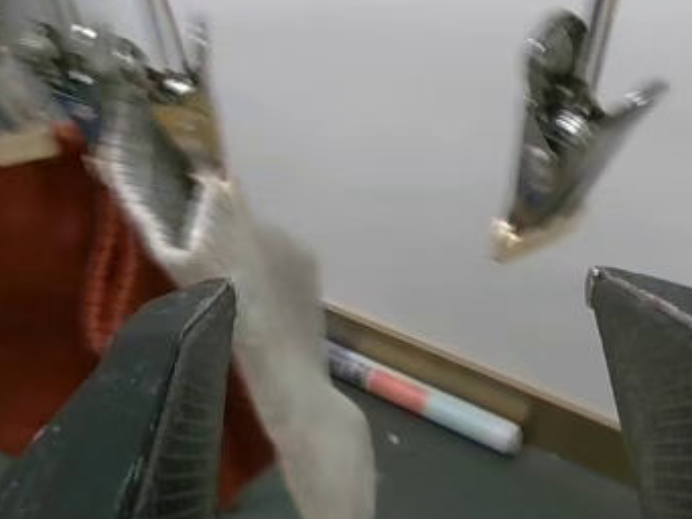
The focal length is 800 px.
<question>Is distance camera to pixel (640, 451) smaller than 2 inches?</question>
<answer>no</answer>
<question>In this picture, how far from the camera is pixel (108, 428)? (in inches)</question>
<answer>2.8 inches</answer>
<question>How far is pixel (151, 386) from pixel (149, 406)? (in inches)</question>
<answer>0.1 inches</answer>
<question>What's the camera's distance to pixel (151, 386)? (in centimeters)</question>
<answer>7.3 centimeters</answer>
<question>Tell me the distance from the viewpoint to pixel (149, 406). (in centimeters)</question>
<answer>7.1 centimeters</answer>
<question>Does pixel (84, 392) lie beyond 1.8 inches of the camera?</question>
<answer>yes</answer>
